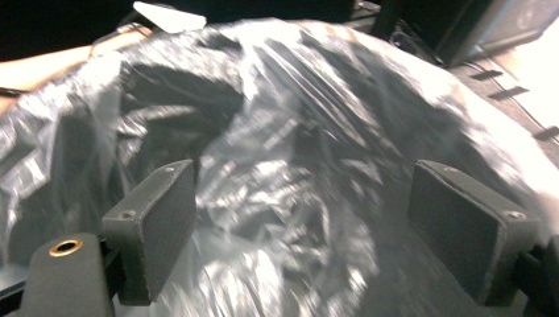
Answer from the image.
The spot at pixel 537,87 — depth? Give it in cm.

144.4 centimeters

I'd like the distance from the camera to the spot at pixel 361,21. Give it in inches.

60.7 inches

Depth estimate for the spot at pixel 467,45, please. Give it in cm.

131.2 centimeters

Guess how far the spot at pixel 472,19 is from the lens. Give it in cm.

119.5 centimeters

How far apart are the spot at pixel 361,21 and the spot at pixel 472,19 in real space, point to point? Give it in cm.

52.6 centimeters

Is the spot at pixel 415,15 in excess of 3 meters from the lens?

Nope

